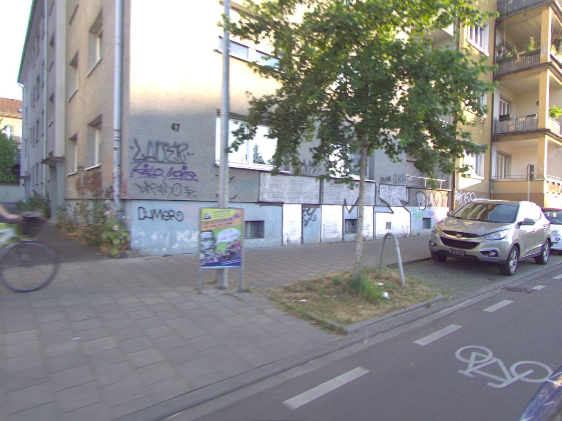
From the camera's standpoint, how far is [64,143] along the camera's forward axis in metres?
13.9

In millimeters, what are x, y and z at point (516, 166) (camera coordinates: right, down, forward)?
(15359, -2767, 22856)

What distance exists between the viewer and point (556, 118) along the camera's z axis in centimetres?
1968

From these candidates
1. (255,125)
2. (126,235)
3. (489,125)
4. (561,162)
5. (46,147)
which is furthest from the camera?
(561,162)

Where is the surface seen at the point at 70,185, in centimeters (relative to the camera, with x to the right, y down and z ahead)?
(-781, -89, 1282)

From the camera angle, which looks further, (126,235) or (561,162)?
(561,162)

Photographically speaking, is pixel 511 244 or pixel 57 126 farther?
pixel 57 126

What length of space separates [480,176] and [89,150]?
18880 mm

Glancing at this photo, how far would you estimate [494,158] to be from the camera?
2018 cm

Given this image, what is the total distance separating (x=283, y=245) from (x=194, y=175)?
3299 mm

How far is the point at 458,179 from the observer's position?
1747cm

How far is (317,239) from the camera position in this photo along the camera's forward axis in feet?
36.2

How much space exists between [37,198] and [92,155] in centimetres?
964

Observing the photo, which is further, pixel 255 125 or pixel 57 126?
pixel 57 126

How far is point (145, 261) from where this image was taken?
23.1 feet

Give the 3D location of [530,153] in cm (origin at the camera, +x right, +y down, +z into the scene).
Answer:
(1590, -350, 2231)

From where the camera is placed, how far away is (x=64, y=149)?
13.9m

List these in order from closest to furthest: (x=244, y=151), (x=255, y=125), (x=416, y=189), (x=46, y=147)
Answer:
(x=255, y=125) < (x=244, y=151) < (x=416, y=189) < (x=46, y=147)

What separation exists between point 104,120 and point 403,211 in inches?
440

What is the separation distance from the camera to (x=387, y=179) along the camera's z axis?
1337 centimetres

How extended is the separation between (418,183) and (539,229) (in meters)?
9.06

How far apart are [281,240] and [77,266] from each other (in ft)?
17.5

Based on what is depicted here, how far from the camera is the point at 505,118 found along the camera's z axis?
2008 cm
